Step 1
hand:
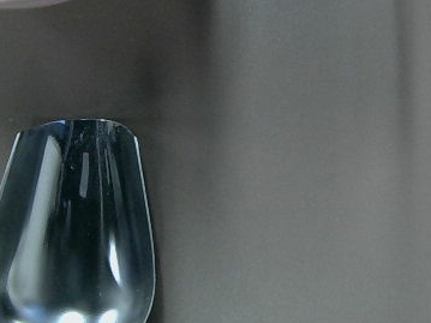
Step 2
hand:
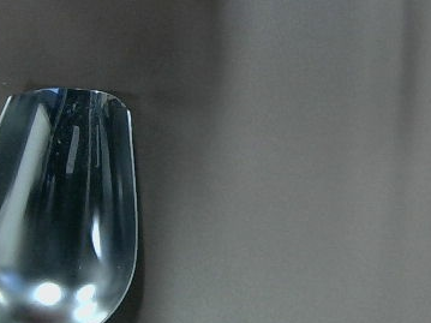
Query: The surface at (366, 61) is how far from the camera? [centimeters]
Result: 34 centimetres
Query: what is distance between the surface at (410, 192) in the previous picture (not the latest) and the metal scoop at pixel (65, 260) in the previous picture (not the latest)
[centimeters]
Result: 21 centimetres
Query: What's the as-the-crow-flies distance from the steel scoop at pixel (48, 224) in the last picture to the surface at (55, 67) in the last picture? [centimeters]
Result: 10 centimetres
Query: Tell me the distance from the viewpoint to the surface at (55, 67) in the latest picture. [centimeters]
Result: 35 centimetres
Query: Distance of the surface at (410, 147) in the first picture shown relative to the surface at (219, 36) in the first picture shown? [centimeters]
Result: 14 centimetres
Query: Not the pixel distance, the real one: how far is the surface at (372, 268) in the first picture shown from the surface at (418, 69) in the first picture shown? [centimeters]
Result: 13 centimetres
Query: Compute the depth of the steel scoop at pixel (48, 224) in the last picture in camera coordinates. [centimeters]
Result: 31 centimetres
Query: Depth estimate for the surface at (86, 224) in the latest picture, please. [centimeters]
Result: 32 centimetres
